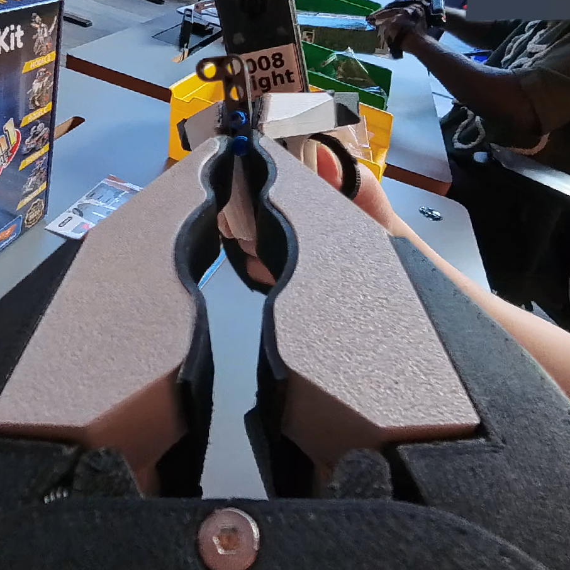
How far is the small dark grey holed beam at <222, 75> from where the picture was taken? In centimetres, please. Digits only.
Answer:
14.9
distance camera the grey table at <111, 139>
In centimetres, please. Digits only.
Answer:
65.9
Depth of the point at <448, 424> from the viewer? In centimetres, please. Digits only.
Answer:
7.1
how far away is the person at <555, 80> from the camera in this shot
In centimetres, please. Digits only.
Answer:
97.1
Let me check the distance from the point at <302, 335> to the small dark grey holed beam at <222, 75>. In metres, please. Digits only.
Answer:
0.103
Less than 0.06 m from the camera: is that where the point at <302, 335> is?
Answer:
No.
